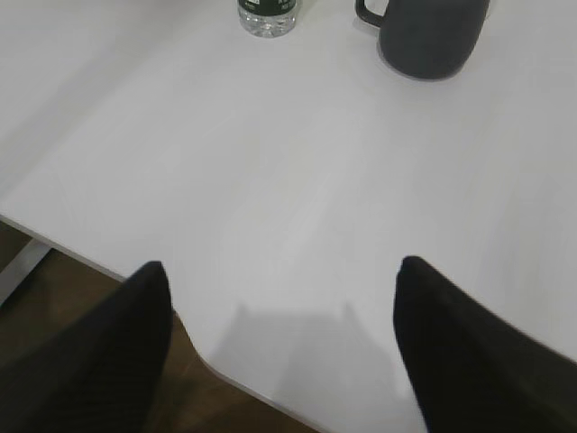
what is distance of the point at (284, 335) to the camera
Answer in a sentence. The depth is 11.2 inches.
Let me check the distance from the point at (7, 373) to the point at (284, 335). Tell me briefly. Best guess: 8.9 inches.
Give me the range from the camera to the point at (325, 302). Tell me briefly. 11.7 inches, roughly.
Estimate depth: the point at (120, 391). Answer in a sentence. It's 3.4 inches away.
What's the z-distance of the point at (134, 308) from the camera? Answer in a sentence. That's 3.6 inches.
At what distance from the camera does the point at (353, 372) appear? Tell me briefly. Depth: 10.8 inches.
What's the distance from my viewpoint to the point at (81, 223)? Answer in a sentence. It's roughly 12.6 inches from the lens.
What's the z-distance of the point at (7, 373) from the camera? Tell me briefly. Maybe 2.8 inches.
